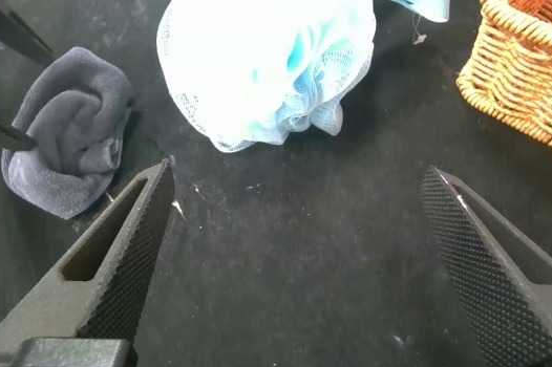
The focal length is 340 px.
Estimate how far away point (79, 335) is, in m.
0.07
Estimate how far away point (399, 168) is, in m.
0.21
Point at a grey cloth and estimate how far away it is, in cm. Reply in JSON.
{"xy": [75, 110], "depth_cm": 27.1}
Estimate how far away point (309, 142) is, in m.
0.24
